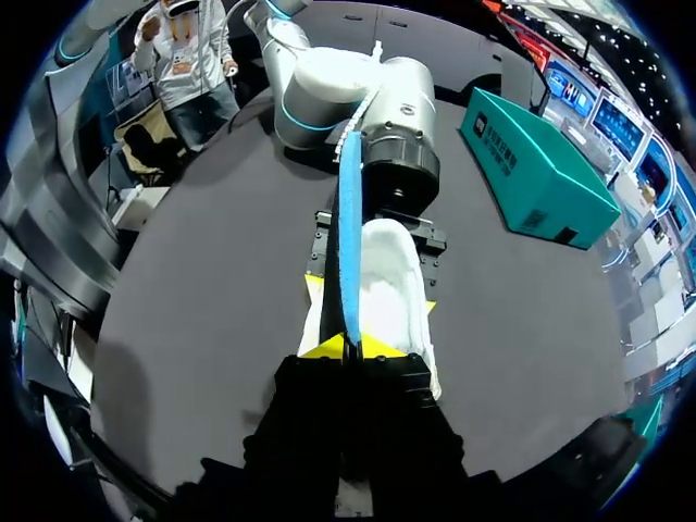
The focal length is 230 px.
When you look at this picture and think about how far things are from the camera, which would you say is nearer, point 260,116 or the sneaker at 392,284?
The sneaker at 392,284
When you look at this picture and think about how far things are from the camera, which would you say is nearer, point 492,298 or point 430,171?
Point 430,171
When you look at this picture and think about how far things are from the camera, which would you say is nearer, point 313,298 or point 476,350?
Point 313,298
